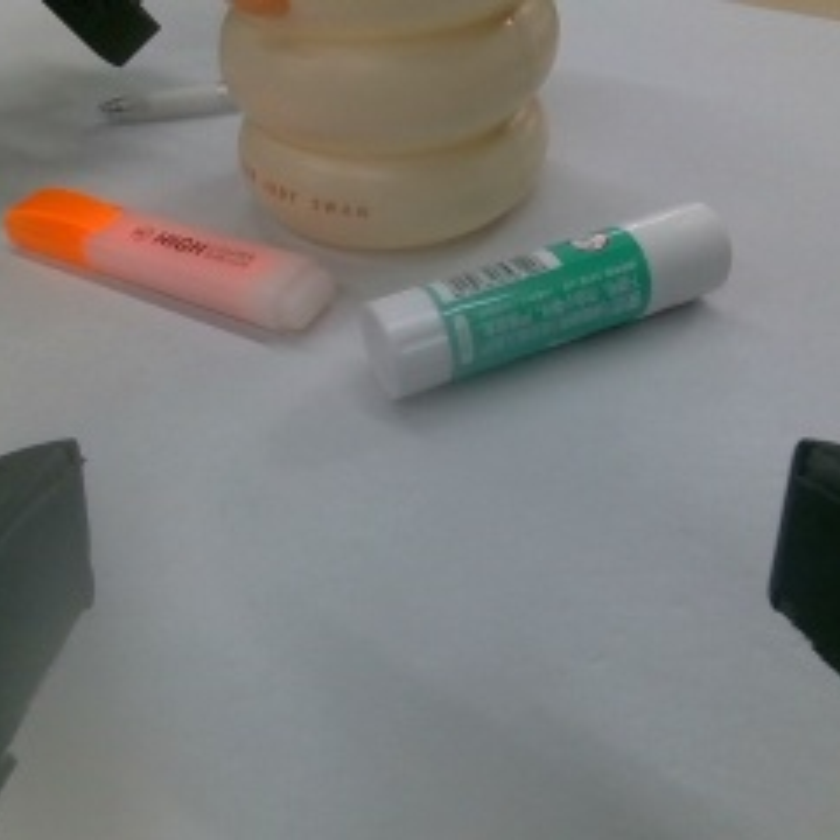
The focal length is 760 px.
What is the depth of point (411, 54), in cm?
19.3
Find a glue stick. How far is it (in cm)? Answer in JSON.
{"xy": [491, 316], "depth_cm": 18.2}
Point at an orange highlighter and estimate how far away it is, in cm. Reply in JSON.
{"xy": [250, 281], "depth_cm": 21.2}
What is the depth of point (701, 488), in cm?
16.7
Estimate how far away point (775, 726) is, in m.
0.131
